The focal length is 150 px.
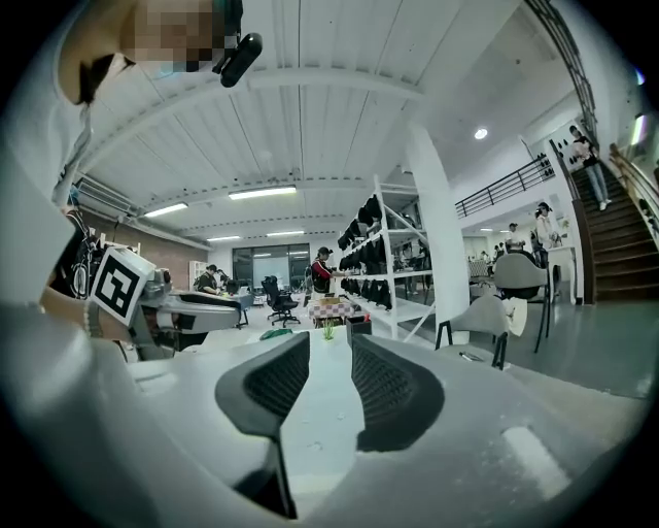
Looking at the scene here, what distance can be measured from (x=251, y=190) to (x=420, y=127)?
2492 millimetres

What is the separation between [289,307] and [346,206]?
287.9 cm

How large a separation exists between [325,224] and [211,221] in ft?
11.203

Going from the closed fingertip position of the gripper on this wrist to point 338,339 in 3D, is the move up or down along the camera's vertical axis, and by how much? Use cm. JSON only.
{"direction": "down", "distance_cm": 33.7}

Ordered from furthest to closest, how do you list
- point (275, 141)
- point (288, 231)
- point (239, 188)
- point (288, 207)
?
point (288, 231) > point (288, 207) > point (239, 188) > point (275, 141)

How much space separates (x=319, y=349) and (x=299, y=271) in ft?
13.933

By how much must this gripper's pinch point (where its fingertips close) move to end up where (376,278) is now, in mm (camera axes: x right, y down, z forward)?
(492, 160, 1475)

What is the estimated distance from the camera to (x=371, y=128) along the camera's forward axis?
162.0 centimetres

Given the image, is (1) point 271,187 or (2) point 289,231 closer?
(1) point 271,187

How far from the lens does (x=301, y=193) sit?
3128mm

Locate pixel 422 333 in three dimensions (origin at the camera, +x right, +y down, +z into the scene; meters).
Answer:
(1.191, 0.965, 1.710)

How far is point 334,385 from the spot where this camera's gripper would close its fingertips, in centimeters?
40.3

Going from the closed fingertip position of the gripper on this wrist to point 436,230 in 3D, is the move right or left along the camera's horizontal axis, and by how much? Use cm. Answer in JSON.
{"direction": "right", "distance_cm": 96.7}

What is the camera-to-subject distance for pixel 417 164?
1.332 meters

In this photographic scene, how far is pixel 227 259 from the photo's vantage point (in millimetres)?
4434

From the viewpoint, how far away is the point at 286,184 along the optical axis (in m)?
2.688

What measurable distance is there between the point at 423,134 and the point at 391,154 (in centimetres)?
58.1

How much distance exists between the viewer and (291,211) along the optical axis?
400.6cm

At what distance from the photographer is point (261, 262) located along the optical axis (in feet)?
15.073

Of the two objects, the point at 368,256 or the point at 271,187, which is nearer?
the point at 368,256

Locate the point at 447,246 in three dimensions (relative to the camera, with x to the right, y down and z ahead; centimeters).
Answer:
(102.4, -10.2, 116.5)

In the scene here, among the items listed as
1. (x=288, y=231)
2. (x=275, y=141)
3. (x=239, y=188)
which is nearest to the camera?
(x=275, y=141)

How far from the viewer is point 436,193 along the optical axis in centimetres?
119.6

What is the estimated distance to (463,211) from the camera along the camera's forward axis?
5.116 meters

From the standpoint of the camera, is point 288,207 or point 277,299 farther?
point 288,207

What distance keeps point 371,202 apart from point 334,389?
4.635 feet

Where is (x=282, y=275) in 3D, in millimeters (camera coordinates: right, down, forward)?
(-1470, 533, 4663)
